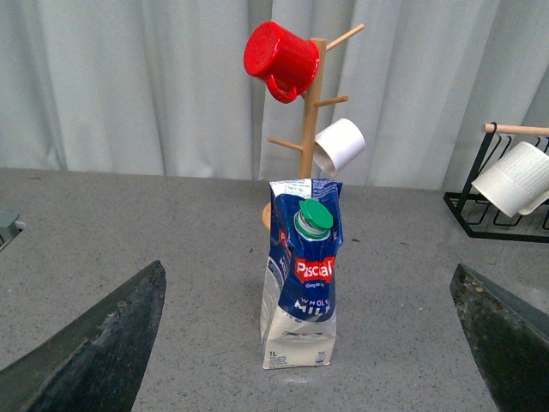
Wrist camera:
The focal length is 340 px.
How much jaw opening does the red mug @ (283, 59) require?
=> 9.3 cm
Which lies at the greater depth: the red mug @ (283, 59) or the black rack @ (481, 219)?
=> the black rack
Work out whether the Pascal whole milk carton @ (298, 305) or the small white mug @ (515, 184) is the more distant one.
=> the small white mug
